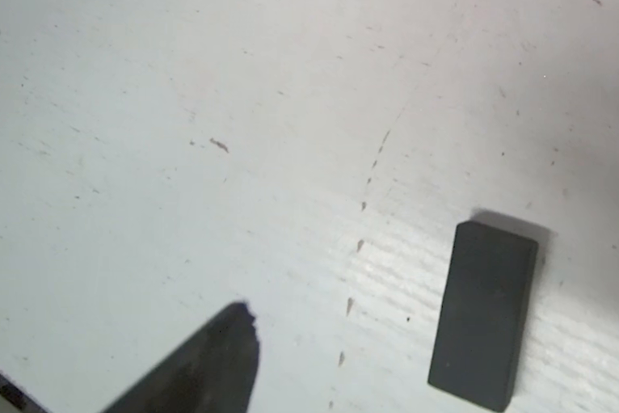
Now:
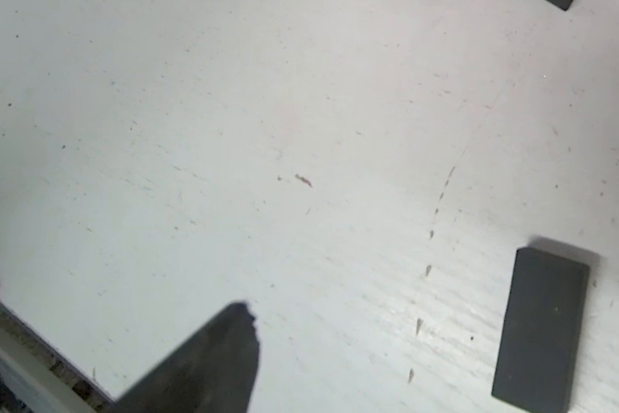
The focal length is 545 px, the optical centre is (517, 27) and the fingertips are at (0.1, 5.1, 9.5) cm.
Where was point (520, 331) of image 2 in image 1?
[460, 314]
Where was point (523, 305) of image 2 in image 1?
[464, 285]
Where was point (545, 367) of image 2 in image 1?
[486, 354]
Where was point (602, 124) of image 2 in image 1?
[555, 85]
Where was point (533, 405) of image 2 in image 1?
[474, 394]
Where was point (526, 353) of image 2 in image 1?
[466, 338]
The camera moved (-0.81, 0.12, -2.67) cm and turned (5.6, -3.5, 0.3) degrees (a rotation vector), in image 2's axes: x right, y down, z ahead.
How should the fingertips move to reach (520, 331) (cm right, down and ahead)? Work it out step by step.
Same point in image 1: (460, 314)
Lens distortion: small
Corrected for the turn = (460, 314) rotated by (-5.6, 3.5, -0.3) degrees = (493, 385)
Shift in y = 385 - 331 = 54 px
Pixels from centre = 385 - 27 = 358 px
Depth = (focal length * move down - pixels from centre * move ahead) / shift = (545 * 0.12 - 358 * (-2.67)) / 54 = (65.4 - (-955.86)) / 54 = 1021.26 / 54 = 18.9 cm
Right of the camera ≈ 0.1 cm
Down from the camera ≈ 9.9 cm
Offset = (right, down, depth) - fingertips = (0.1, 9.9, 18.9) - (0.1, 5.1, 9.5) = (0.0, 4.8, 9.4) cm
Between the fingers? no
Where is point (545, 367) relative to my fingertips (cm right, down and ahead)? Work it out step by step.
Same point in image 1: (486, 354)
Lens distortion: small
Corrected for the turn = (486, 354) rotated by (-5.6, 3.5, -0.3) degrees = (520, 431)
Shift in y = 431 - 367 = 64 px
Pixels from centre = 431 - 27 = 404 px
Depth = (focal length * move down - pixels from centre * move ahead) / shift = (545 * 0.12 - 404 * (-2.67)) / 64 = (65.4 - (-1078.68)) / 64 = 1144.08 / 64 = 17.9 cm
Right of the camera ≈ 0.9 cm
Down from the camera ≈ 10.4 cm
Offset = (right, down, depth) - fingertips = (0.9, 10.4, 17.9) - (0.1, 5.1, 9.5) = (0.8, 5.3, 8.4) cm
Between the fingers? no
